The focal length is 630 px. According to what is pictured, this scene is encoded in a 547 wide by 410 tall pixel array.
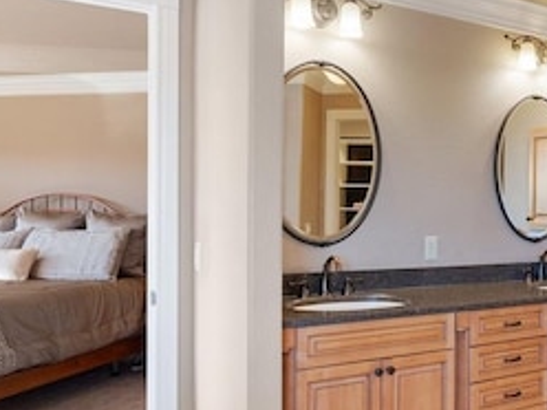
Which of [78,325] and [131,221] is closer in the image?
[78,325]

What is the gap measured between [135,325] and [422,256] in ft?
9.74

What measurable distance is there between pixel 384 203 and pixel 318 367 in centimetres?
104

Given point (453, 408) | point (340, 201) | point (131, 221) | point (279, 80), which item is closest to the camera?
point (279, 80)

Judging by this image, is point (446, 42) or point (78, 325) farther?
point (78, 325)

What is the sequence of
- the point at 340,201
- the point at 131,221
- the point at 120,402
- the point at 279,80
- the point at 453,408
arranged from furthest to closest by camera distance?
1. the point at 131,221
2. the point at 120,402
3. the point at 340,201
4. the point at 453,408
5. the point at 279,80

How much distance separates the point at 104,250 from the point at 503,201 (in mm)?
3375

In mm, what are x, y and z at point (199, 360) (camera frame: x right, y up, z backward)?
(-257, -608, -2614)

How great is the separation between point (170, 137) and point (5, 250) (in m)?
3.49

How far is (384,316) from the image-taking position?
2.37 meters

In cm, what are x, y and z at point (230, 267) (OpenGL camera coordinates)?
(-12, -21, -223)

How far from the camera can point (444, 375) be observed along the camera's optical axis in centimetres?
246

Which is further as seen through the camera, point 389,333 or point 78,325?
point 78,325

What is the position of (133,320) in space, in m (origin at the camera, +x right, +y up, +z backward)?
(-1.01, -0.91, -5.40)

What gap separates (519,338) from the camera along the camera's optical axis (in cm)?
262

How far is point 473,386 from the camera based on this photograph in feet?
8.34

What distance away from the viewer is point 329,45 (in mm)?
2976

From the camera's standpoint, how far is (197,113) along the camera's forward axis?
8.70 ft

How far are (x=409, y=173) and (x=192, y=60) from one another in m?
1.13

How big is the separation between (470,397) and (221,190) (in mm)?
1332

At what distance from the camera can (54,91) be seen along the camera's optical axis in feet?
21.8

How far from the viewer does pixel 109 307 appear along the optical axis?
17.1 feet

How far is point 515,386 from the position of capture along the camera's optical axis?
2615 mm
